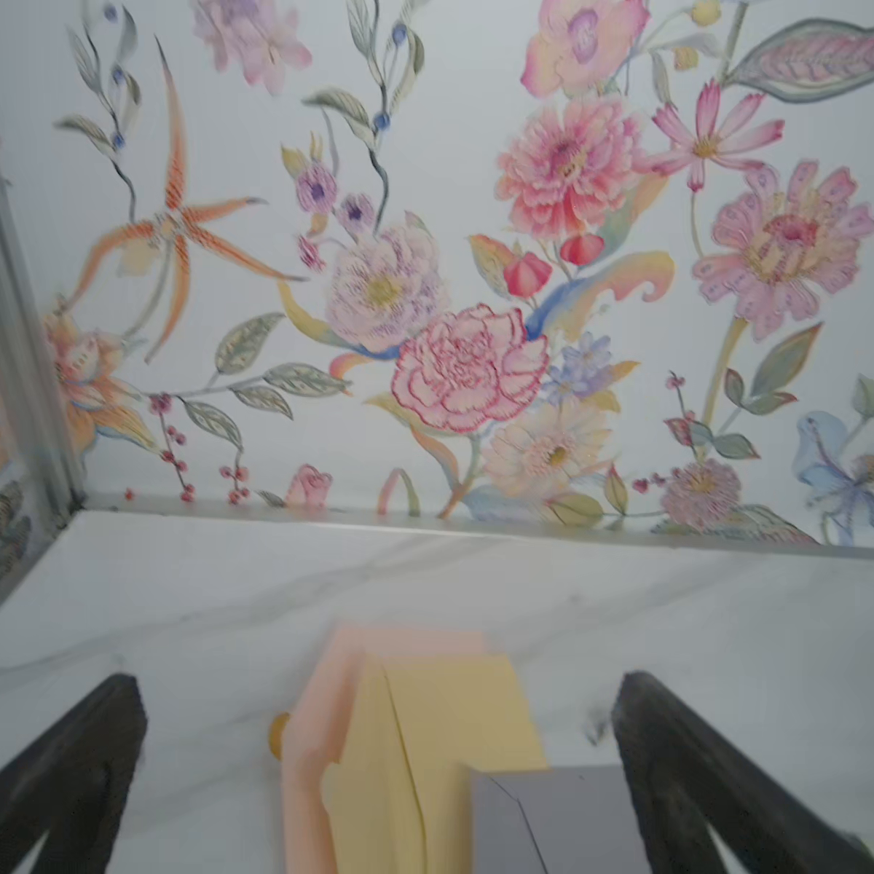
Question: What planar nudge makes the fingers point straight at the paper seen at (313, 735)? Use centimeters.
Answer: Slide 4.3 cm to the left and 21.2 cm down.

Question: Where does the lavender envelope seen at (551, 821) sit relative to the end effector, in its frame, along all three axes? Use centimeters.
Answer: 10.5 cm to the right, 25.6 cm down and 10.6 cm forward to reach the lavender envelope seen at (551, 821).

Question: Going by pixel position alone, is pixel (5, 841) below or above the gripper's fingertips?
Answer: Pixel (5, 841) appears below the gripper's fingertips in the image.

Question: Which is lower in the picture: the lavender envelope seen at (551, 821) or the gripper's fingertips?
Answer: The lavender envelope seen at (551, 821) is lower in the picture.

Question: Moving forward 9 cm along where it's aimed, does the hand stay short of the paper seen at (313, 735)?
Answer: Yes

